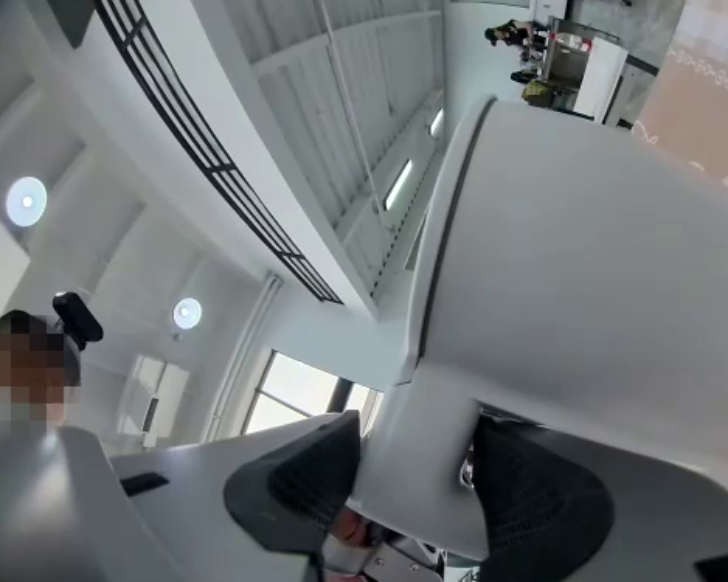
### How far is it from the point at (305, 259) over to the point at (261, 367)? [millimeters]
2786

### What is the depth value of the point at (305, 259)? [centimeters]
337.4

